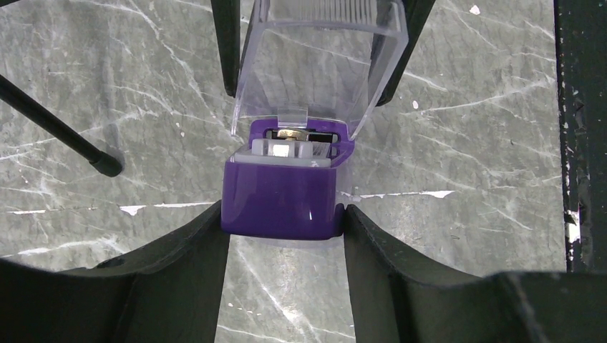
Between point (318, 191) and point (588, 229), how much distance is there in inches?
12.82

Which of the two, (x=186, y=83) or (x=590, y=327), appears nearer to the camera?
(x=590, y=327)

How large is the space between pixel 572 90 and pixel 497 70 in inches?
2.80

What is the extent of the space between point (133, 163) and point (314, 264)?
0.20 m

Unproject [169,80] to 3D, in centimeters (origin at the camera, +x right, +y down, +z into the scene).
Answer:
(-13.2, -9.2, 30.4)

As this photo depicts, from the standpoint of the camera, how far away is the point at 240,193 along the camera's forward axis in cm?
10.1

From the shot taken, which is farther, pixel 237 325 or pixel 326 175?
pixel 237 325

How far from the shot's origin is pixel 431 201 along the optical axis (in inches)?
11.57

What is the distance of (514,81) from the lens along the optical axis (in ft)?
0.95

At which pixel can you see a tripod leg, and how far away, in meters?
[61, 125], 0.246 meters

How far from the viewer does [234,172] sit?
0.10 meters

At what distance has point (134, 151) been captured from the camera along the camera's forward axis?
30.5cm

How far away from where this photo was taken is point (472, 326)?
43 mm

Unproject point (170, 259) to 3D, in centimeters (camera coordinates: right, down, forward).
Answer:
(-3.4, 2.2, 7.8)

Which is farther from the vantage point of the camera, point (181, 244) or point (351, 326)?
point (351, 326)

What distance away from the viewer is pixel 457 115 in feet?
0.96

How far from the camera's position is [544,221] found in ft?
0.95

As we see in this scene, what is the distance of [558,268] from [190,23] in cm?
42.6
